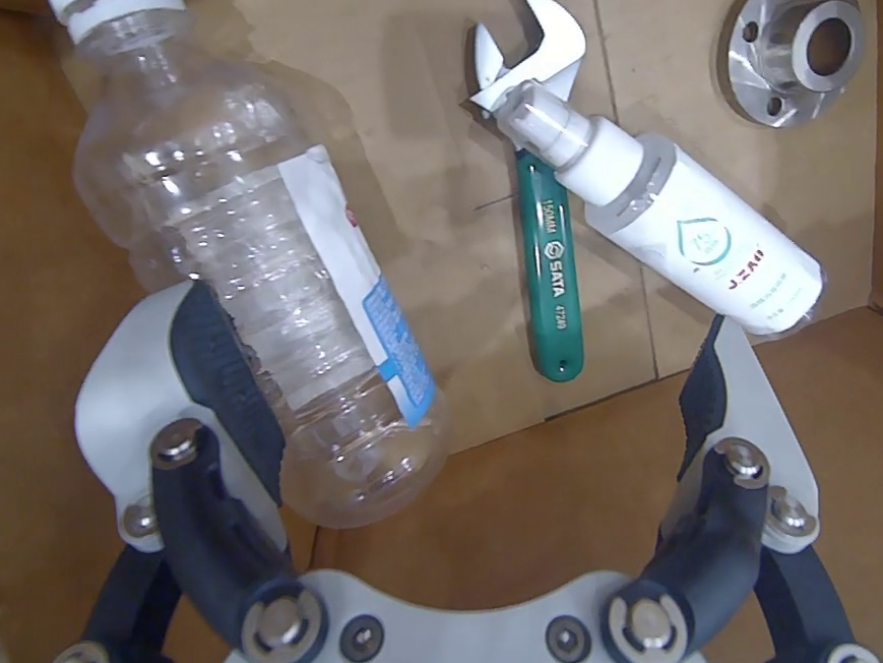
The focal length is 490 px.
How wide is the small white spray bottle located at (643, 189), so I know how far to open the claw? Measure in millimeters. Around 36 millimetres.
How far back from the lens is the round metal flange located at (797, 40)? Measure in millimeters. Around 156 millimetres.
